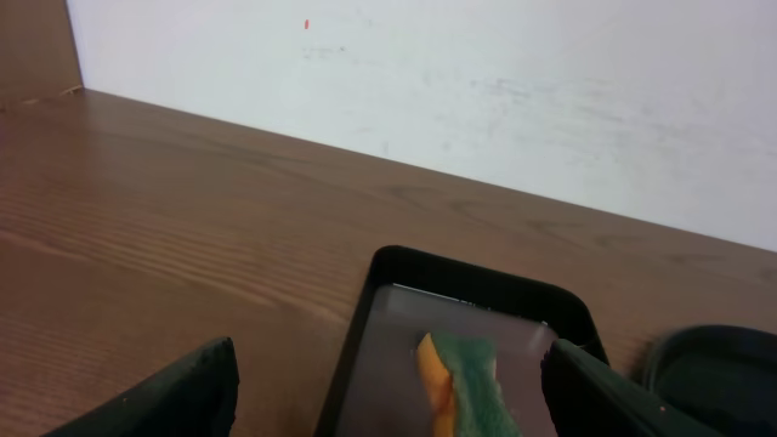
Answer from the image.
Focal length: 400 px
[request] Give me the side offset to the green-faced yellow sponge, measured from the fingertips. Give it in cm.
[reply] Estimate: 5 cm to the right.
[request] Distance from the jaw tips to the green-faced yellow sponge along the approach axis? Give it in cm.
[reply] Roughly 13 cm.
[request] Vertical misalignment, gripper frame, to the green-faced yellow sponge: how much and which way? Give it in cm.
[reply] Estimate: 13 cm down.
